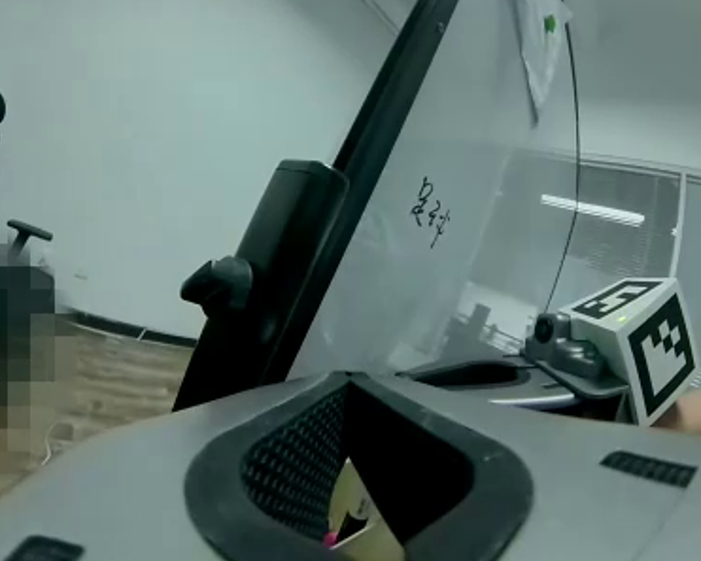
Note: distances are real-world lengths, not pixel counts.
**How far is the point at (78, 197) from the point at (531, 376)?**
About 2.10 m.

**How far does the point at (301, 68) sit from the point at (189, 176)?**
About 1.18 m.

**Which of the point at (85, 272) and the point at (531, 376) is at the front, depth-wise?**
The point at (531, 376).

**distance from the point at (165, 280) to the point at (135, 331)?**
About 0.45 m.

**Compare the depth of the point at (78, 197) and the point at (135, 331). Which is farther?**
The point at (135, 331).

